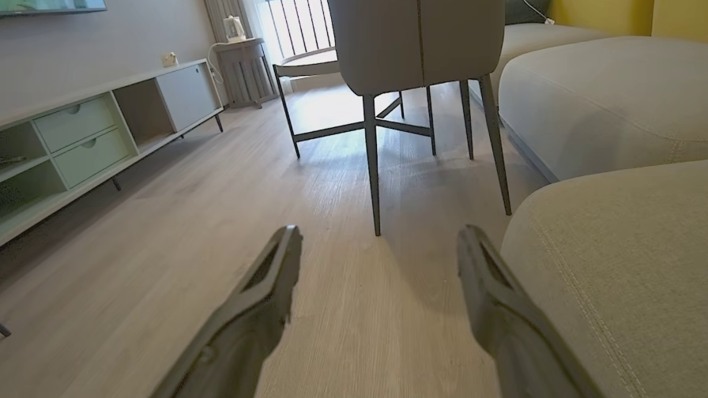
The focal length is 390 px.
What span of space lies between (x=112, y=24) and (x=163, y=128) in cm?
83.9

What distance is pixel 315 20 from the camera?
11.953 feet

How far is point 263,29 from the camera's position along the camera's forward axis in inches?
140.70

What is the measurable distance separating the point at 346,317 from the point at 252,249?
0.481 m

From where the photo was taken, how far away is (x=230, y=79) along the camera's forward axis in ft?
11.468

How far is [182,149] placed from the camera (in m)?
2.626

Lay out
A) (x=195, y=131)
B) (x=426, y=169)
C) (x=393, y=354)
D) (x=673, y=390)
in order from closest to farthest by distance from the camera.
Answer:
(x=673, y=390) → (x=393, y=354) → (x=426, y=169) → (x=195, y=131)

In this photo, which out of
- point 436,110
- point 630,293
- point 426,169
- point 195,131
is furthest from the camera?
point 195,131

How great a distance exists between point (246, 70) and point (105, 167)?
1.942m

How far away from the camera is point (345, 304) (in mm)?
918

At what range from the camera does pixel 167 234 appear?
4.888 feet

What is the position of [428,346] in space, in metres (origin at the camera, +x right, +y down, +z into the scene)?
(0.142, 0.279, 0.750)

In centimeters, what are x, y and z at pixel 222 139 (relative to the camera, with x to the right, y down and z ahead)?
(-88.4, -40.5, 265.0)

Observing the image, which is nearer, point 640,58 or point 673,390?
point 673,390

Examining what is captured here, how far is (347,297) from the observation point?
937 millimetres

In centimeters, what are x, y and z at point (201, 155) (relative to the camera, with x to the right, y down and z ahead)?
(-91.1, -26.1, 237.3)

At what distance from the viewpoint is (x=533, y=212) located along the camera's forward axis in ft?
1.605

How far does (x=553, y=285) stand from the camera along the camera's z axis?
38.5 centimetres

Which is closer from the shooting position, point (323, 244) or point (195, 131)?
point (323, 244)

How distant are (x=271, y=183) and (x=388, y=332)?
1.076 m

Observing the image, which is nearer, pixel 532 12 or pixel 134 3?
pixel 532 12

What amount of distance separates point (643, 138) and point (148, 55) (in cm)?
297.6

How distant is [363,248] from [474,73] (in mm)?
555
